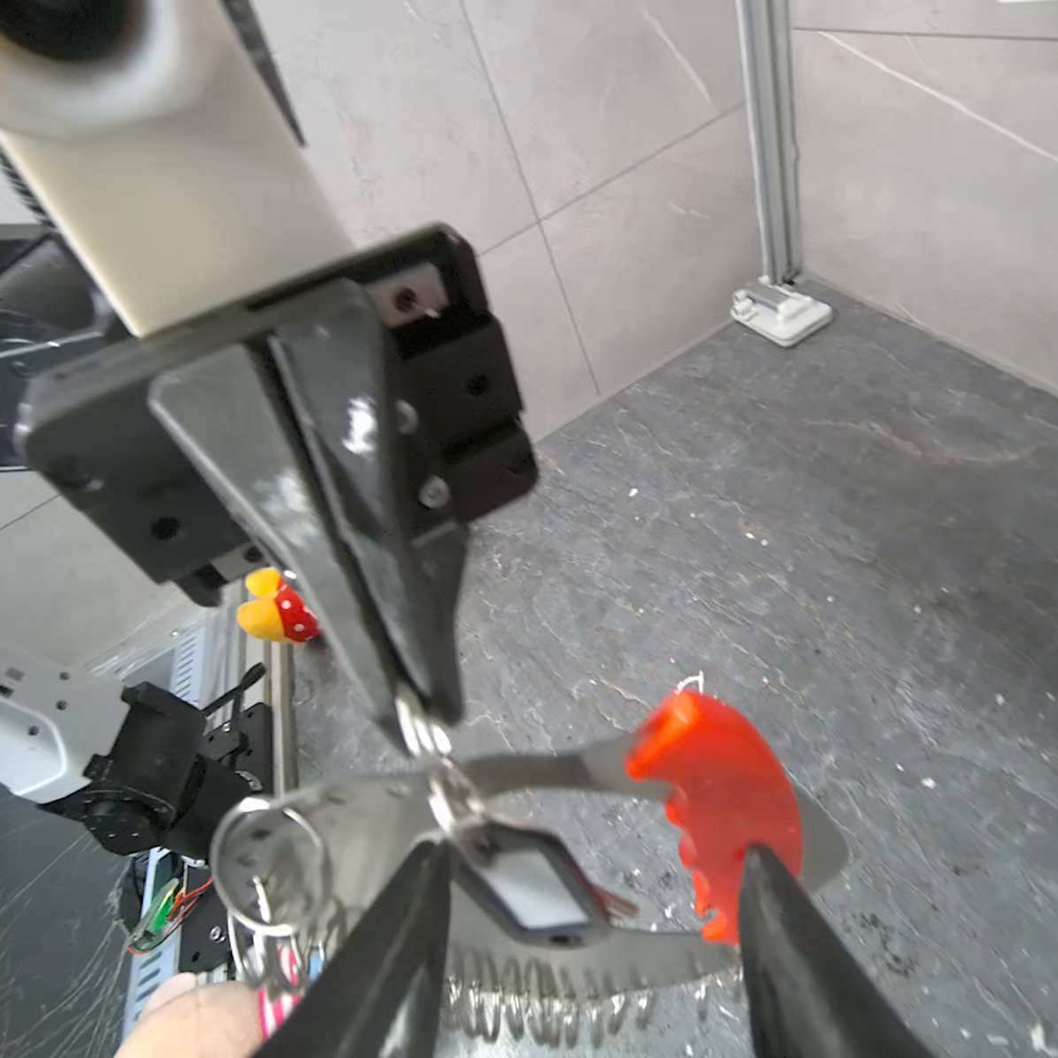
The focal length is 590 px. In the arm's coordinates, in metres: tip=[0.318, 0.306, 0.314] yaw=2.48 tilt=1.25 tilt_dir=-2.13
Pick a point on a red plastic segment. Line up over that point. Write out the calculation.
Red plastic segment: pixel (737, 817)
Where the gripper would land: (622, 911)
Error right in the image: about 0.024 m
Error up in the image: about 0.015 m
Image right, in the arm's axes = (cos(yaw), sin(yaw)) = (cos(2.48), sin(2.48)) = (-0.789, 0.614)
Image up, in the arm's axes = (-sin(yaw), cos(yaw)) = (-0.614, -0.789)
Move = error right * image right + error up * image up = 0.024 * (-0.789, 0.614) + 0.015 * (-0.614, -0.789) = (-0.028, 0.003) m
Goal = tip + move = (0.318, 0.306) + (-0.028, 0.003) = (0.290, 0.309) m
Distance to move = sqrt((-0.028)^2 + 0.003^2) = 0.028 m
Lined up before the move (within 0.02 m)? 0.028 >= 0.02, so no
